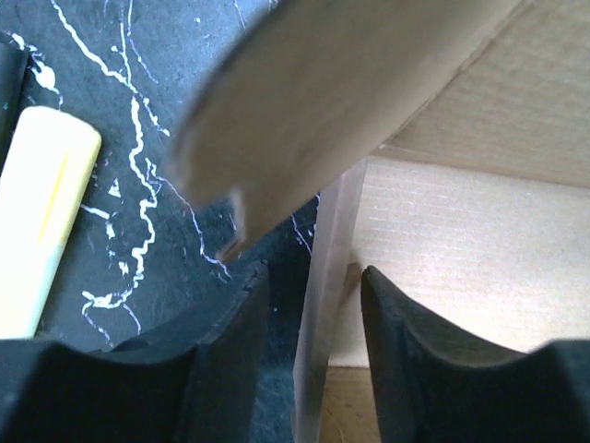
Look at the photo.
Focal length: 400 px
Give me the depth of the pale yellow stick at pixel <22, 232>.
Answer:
The depth is 13.3cm.
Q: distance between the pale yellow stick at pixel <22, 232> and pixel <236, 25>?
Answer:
Looks like 9.8cm.
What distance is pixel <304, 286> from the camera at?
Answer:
16.0cm, roughly.
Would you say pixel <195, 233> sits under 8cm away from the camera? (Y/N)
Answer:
N
